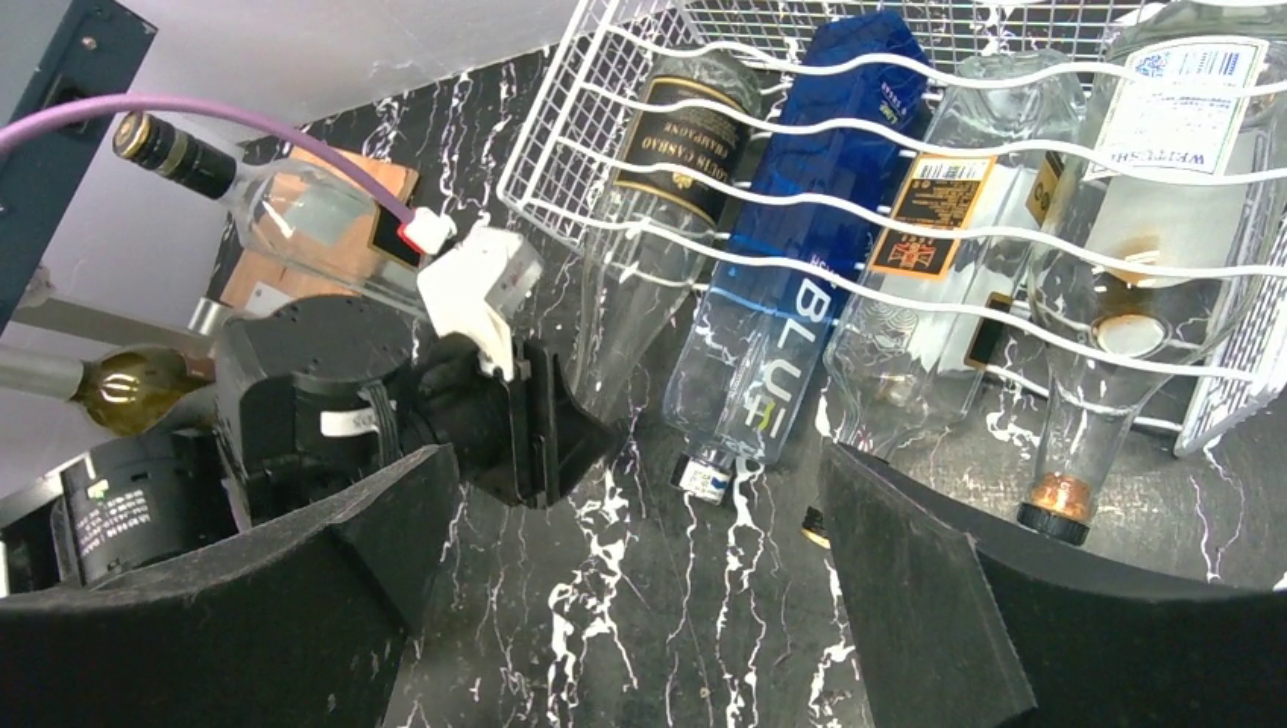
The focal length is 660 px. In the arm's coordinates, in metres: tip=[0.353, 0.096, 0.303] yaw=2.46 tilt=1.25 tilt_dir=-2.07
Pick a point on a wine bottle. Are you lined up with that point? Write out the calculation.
Wine bottle: at (126, 385)
Going straight down, the gripper lands at: (861, 540)
Gap right in the image ≈ -0.427 m
Gap up in the image ≈ 0.103 m
Image right, in the arm's axes = (cos(yaw), sin(yaw)) = (cos(2.46), sin(2.46)) = (-0.777, 0.630)
Image up, in the arm's axes = (-sin(yaw), cos(yaw)) = (-0.630, -0.777)
Move = gap right × image right + gap up × image up = -0.427 × (-0.777, 0.630) + 0.103 × (-0.630, -0.777) = (0.267, -0.349) m
Goal = tip + move = (0.353, 0.096) + (0.267, -0.349) = (0.620, -0.253) m
Distance to move = √(0.267² + (-0.349)²) = 0.439 m
Lined up (within 0.02 m)? 0.439 ≥ 0.02, so no
